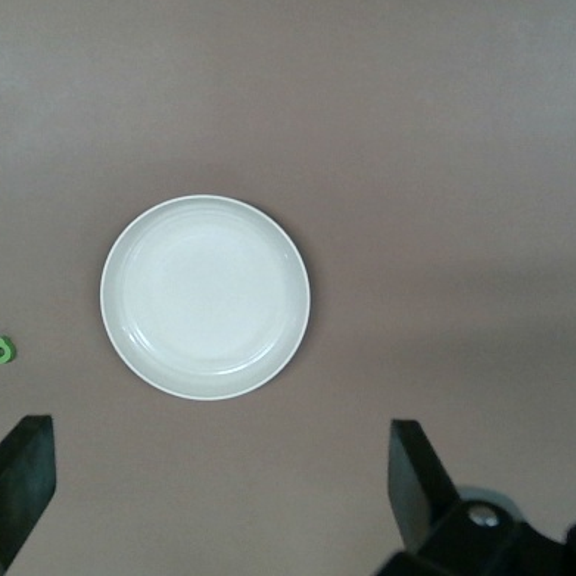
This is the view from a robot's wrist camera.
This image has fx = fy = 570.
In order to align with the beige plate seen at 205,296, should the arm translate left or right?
Left, as far as I can tell.
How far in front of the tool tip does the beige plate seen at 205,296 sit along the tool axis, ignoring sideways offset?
I'd say 15.3 inches.
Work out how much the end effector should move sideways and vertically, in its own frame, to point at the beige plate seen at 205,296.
The gripper should go 1.7 inches left and 2.2 inches down.
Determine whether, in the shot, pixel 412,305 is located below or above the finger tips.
In the shot, pixel 412,305 is above the finger tips.
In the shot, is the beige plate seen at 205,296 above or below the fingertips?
In the shot, the beige plate seen at 205,296 is above the fingertips.
